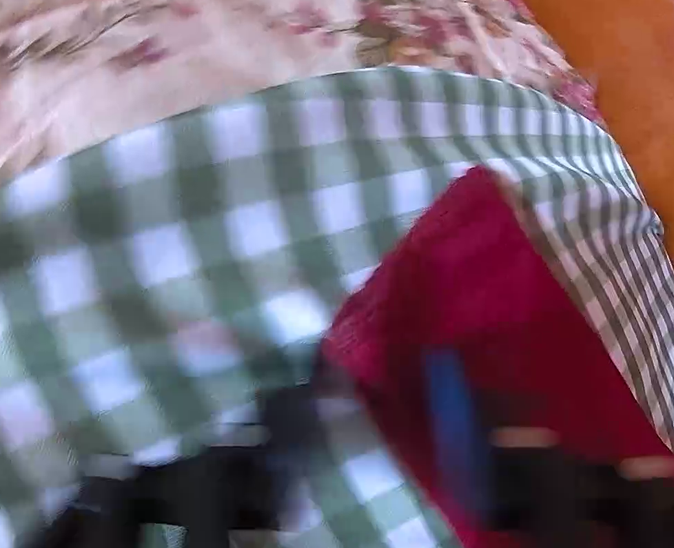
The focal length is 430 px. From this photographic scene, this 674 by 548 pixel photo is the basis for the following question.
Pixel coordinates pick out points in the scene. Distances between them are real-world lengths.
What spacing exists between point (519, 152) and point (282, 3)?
0.14 metres

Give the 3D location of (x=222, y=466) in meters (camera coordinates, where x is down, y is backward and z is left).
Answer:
(0.039, -0.078, 0.024)

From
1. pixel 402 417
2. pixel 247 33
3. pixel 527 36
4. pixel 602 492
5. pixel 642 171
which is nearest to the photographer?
pixel 602 492

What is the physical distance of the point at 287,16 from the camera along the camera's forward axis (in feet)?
0.53

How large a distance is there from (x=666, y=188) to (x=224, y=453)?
449 millimetres

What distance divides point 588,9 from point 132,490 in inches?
19.96

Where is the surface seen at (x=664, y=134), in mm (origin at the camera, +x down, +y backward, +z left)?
(-135, -311, -323)

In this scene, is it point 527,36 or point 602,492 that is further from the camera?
point 527,36

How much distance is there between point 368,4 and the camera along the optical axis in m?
0.19

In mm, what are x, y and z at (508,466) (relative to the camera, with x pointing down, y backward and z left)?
(39, -74, -34)

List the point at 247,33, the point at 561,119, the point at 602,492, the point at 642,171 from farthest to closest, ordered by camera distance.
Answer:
the point at 642,171 > the point at 561,119 > the point at 247,33 > the point at 602,492

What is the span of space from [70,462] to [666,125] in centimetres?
48.5

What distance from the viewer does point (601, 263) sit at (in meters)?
0.22

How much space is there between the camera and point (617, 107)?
341 millimetres

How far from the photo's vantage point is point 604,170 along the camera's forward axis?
276mm

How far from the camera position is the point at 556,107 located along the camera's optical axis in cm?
24.9

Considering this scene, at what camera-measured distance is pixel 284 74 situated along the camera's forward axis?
151 mm

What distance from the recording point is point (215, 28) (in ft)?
0.47

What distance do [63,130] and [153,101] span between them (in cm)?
3.2

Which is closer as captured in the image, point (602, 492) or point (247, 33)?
point (602, 492)

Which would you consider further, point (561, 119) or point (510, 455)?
point (561, 119)

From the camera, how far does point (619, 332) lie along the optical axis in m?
0.21

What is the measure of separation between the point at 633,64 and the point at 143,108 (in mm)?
435
